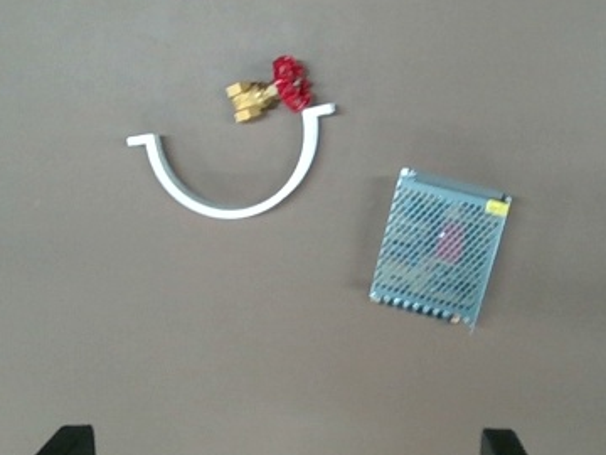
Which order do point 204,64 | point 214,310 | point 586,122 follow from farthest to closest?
point 214,310
point 204,64
point 586,122

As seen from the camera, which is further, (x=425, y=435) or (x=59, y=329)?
(x=59, y=329)

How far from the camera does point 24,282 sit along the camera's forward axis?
69.6cm

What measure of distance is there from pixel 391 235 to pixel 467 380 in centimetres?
17.1

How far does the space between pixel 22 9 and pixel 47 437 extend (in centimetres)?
45.0

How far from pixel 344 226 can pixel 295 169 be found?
0.075 m

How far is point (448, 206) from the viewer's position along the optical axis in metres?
0.572

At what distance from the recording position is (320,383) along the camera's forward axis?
66.1cm

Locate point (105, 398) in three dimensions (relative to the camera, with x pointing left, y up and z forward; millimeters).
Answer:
(210, -182, 705)

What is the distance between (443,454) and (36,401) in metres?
0.437

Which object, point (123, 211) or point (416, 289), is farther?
point (123, 211)

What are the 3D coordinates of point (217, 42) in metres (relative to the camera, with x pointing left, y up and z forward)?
(0.080, 0.175, 0.619)

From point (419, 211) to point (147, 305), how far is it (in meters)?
0.297

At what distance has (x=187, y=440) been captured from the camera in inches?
27.45

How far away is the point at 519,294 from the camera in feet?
2.009

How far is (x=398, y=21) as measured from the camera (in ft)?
1.929

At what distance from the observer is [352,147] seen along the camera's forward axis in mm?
615

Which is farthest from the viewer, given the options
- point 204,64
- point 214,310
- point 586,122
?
point 214,310

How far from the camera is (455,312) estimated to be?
59.2 centimetres

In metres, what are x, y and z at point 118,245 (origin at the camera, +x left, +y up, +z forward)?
(0.187, -0.018, 0.671)

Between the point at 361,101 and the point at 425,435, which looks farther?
the point at 425,435

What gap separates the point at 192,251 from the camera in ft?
2.164

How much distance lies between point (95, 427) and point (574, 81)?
1.961ft
